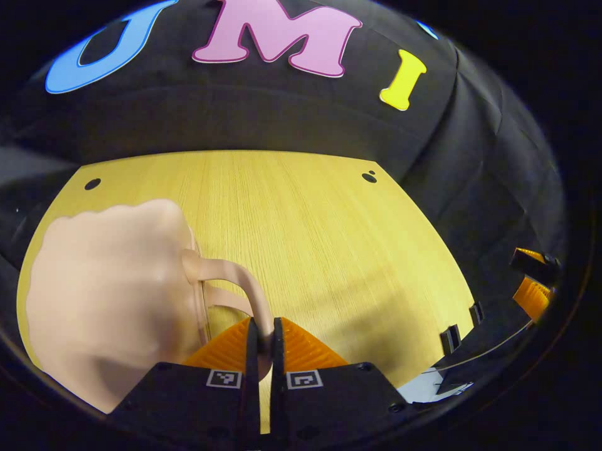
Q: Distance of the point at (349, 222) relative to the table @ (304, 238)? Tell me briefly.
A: ~12.0 centimetres
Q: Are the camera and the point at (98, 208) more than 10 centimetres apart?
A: Yes.
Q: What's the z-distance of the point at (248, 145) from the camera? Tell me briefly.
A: Around 50.0 centimetres.
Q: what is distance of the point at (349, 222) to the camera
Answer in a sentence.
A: I'd estimate 41.4 centimetres.
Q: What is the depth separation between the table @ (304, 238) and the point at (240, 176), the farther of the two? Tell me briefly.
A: 8.0 centimetres.
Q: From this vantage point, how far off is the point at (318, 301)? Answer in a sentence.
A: The depth is 27.3 centimetres.
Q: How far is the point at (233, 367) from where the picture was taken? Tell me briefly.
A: About 6.9 centimetres.
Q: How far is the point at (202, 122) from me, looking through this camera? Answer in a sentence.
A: It's 40.2 centimetres away.
